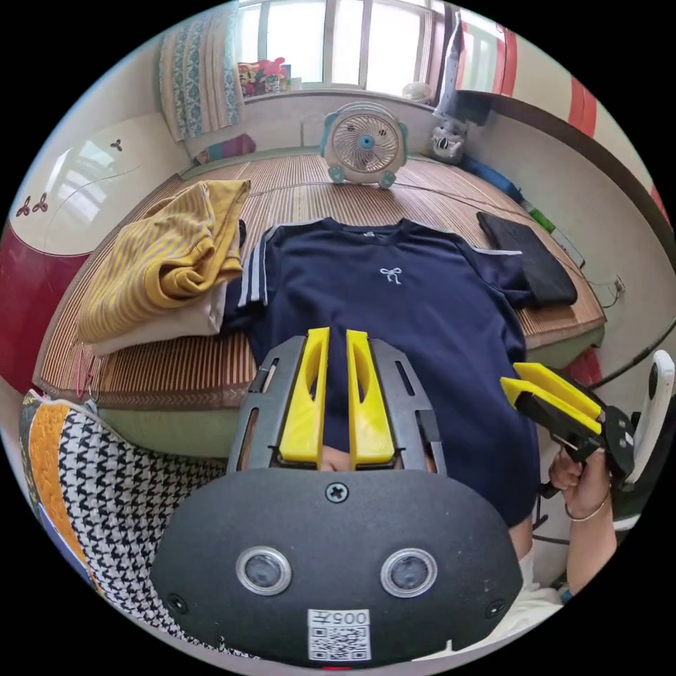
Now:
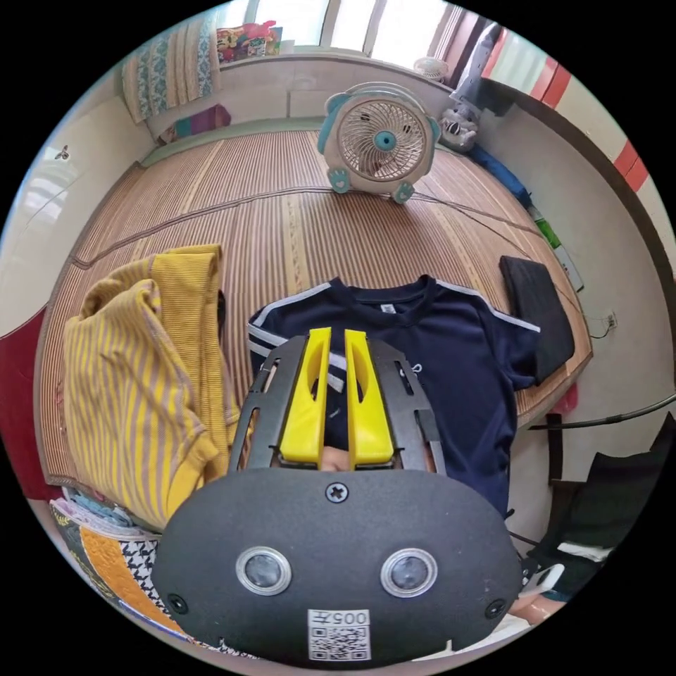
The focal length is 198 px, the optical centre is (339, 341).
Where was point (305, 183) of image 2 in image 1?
[313, 180]
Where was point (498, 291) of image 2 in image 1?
[480, 241]
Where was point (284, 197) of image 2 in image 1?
[296, 188]
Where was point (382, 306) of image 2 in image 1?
[364, 233]
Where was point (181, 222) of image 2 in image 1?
hidden
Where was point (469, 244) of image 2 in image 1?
[448, 212]
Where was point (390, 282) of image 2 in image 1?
[373, 225]
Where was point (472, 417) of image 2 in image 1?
[466, 319]
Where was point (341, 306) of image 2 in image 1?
[330, 230]
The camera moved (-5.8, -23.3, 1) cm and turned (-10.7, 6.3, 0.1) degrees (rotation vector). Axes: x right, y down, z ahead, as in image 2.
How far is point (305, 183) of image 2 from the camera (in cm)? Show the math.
Match in image 1: (313, 180)
Lens distortion: too large to triangulate
Depth ≈ 41.0 cm
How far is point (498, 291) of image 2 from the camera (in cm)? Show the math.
Match in image 1: (480, 241)
Lens distortion: too large to triangulate
Depth ≈ 39.3 cm
